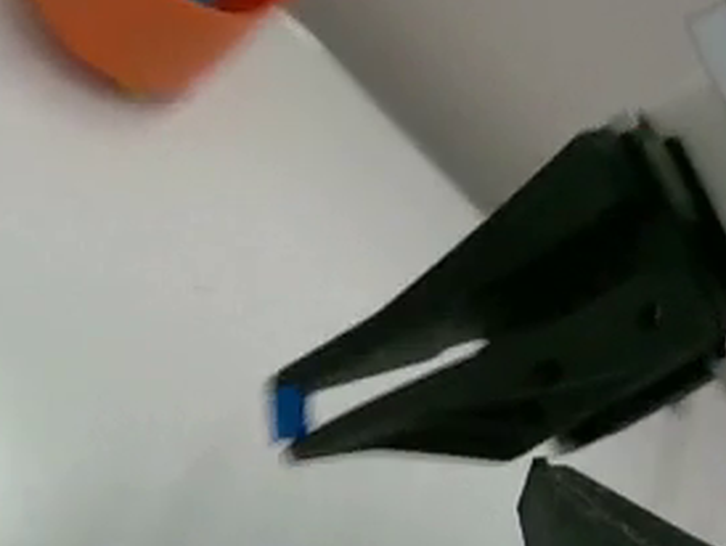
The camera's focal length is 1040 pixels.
Q: Estimate how far from the lens the spot at (207, 25) is.
A: About 58.1 cm
Q: Find how much deeper the spot at (366, 94) is than the spot at (502, 237) in this image.
A: About 58.6 cm
Q: Estimate, in the real 3D scene, the distance from the spot at (366, 94) to the spot at (181, 504).
A: About 45.3 cm
Q: How far into the scene is the spot at (213, 38), counting from the camera?
A: About 59.7 cm
